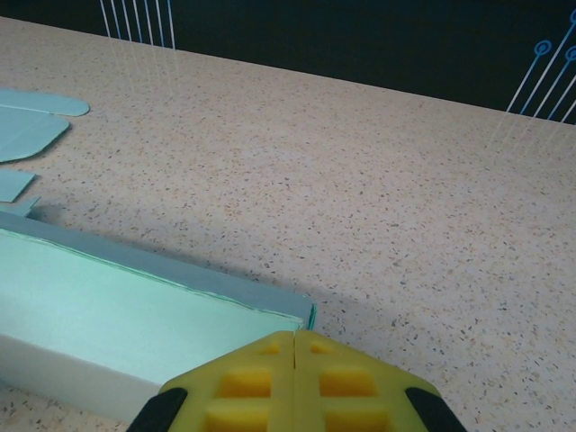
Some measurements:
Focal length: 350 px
| sensor-to-spot at pixel [242, 264] distance | 0.264 m |
| range to the paper box seen at [107, 316] | 0.112 m |
| the spot at pixel [175, 166] depth (from camera) | 0.338 m |
| the spot at pixel [431, 330] camera depth | 0.238 m |
